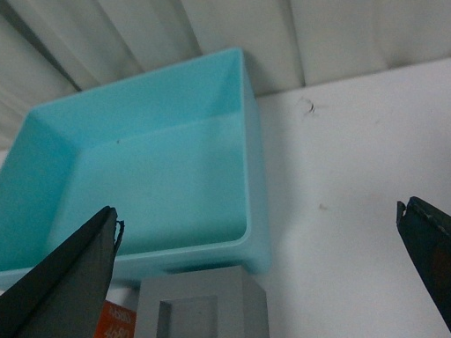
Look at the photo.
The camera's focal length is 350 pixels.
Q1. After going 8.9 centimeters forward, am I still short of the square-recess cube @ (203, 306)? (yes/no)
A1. No.

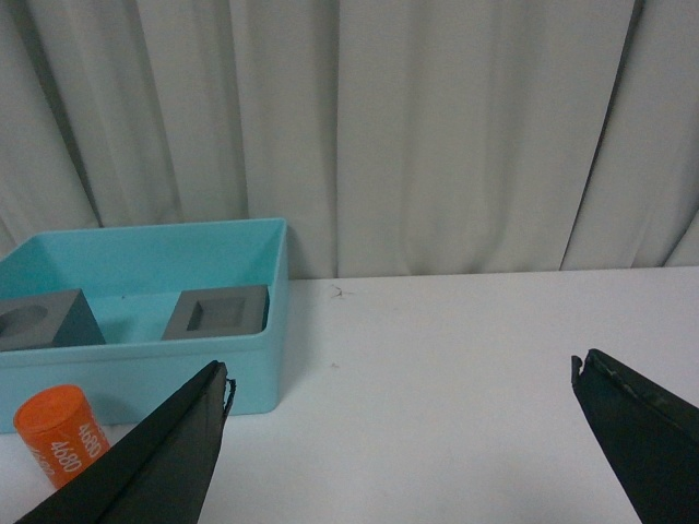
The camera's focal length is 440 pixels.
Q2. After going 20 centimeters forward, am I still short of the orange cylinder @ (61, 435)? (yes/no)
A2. No.

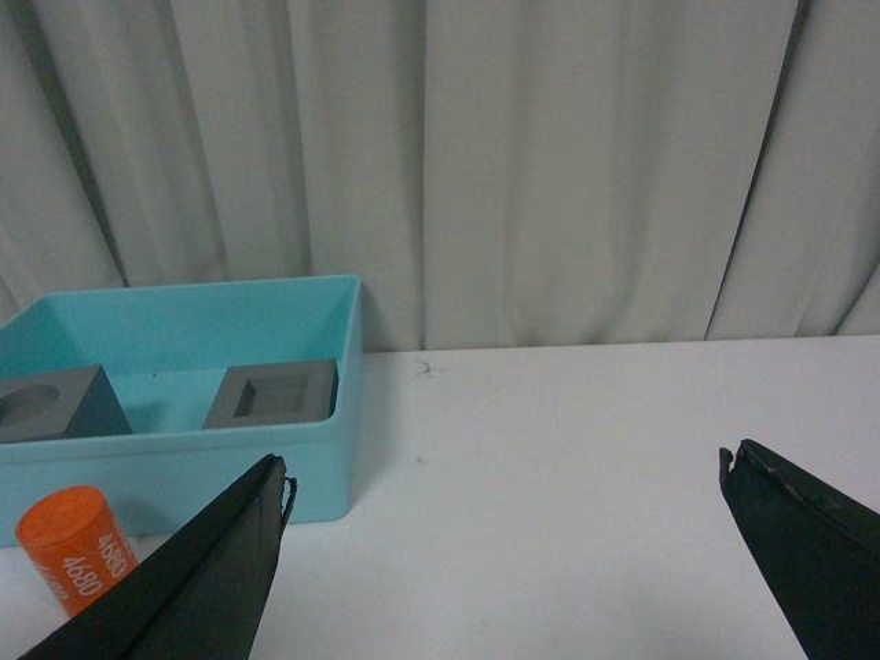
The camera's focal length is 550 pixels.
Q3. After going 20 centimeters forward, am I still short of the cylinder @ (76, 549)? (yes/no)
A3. No.

